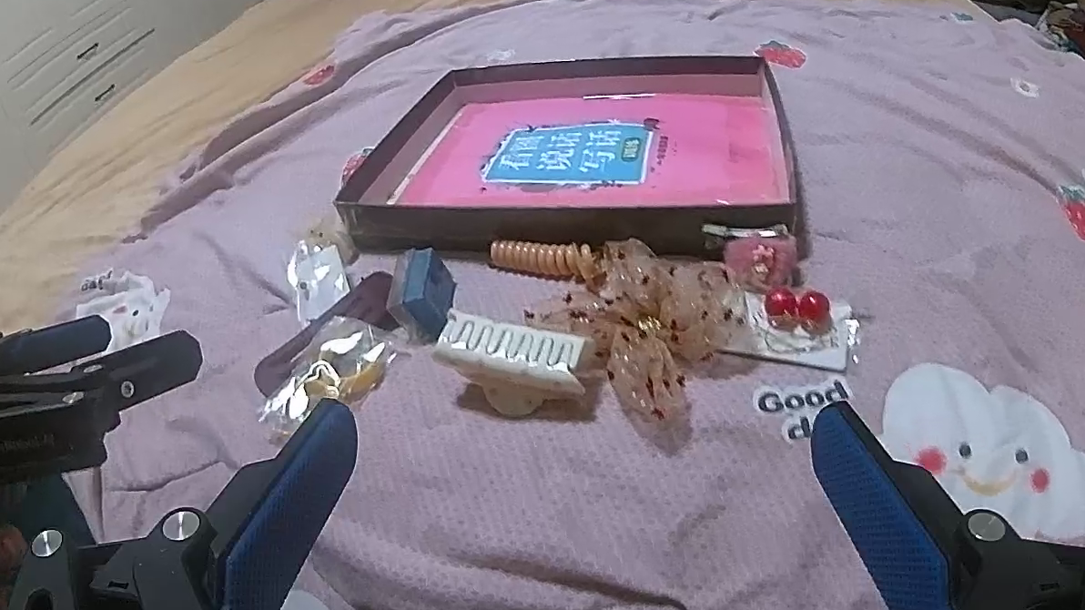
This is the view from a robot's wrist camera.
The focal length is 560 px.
Which sits further from the lens, the lilac quilt at pixel (x=582, y=592) or the small blue box at pixel (x=420, y=299)? The small blue box is more distant.
23 millimeters wide hole, the small blue box at pixel (x=420, y=299) pass or not no
